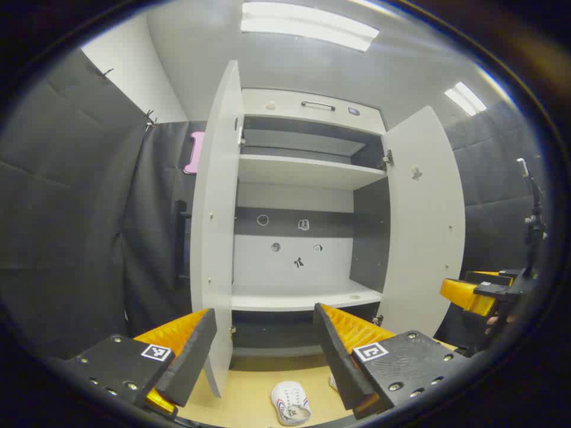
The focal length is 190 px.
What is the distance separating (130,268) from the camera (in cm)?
64.1

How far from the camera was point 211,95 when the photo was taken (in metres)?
2.06

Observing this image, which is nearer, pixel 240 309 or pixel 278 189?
pixel 240 309

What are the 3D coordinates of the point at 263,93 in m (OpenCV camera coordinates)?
(-0.067, -0.513, 0.575)

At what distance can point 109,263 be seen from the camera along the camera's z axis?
0.59 meters

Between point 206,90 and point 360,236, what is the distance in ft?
9.05

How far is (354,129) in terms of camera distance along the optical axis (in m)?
0.61

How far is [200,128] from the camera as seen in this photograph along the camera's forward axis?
861 millimetres

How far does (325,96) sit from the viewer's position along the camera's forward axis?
61.6cm

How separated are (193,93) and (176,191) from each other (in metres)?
2.32

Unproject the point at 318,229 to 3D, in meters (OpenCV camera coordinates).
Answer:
(0.133, 0.068, 0.748)

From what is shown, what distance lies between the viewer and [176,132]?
83.2cm

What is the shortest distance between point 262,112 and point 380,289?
2.590ft

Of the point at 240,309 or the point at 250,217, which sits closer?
the point at 240,309

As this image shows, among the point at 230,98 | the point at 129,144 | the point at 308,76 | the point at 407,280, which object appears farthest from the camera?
the point at 308,76

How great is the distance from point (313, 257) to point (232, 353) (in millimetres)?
502

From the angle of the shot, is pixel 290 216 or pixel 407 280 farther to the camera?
pixel 290 216

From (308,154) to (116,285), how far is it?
3.839 ft

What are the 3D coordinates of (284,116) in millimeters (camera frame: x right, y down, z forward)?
(5, -379, 571)

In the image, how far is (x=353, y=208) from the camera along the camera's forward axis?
2.578 ft

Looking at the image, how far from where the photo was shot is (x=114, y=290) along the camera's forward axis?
0.56 metres

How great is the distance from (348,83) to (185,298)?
2.69 metres

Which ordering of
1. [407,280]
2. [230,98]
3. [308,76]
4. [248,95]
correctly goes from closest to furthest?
[230,98] < [407,280] < [248,95] < [308,76]
